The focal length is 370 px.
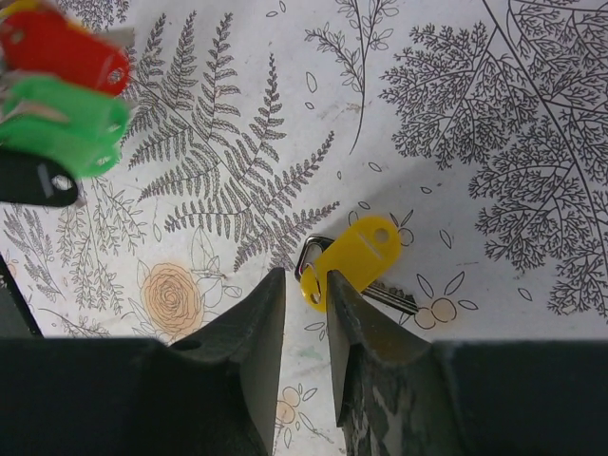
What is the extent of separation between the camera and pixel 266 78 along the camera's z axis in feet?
0.514

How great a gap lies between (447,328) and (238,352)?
0.099 meters

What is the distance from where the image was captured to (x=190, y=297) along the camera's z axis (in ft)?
0.617

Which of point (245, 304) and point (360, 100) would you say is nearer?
point (245, 304)

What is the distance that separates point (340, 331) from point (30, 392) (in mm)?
64

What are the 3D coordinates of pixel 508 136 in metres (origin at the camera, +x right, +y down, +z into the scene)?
(0.068, -0.033, 0.125)

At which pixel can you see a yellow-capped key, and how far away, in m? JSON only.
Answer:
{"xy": [358, 259], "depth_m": 0.144}

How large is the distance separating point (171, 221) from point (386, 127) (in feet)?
0.373

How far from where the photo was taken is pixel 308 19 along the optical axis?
0.481ft

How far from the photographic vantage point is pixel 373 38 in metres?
0.138

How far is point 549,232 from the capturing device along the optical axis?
124 mm

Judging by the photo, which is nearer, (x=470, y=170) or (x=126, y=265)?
(x=470, y=170)

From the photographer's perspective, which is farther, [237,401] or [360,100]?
[360,100]

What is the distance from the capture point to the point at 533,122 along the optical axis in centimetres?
12.2

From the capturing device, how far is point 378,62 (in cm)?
13.8

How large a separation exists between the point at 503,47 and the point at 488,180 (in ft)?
0.145

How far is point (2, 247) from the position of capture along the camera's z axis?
24.7 centimetres

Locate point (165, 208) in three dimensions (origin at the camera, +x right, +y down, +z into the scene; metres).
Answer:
(-0.071, -0.012, 0.187)
